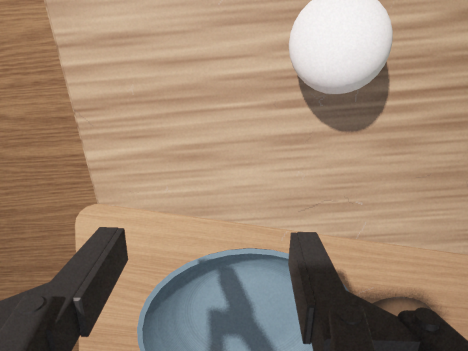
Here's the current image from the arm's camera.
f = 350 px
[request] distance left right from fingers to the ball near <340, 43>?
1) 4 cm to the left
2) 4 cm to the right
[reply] 2
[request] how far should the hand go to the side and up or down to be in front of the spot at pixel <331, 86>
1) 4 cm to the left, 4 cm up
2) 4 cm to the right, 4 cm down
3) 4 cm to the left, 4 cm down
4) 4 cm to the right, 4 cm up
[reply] 4
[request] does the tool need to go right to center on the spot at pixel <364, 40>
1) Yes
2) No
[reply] 1
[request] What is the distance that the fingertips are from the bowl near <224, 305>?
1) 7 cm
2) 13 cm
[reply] 2
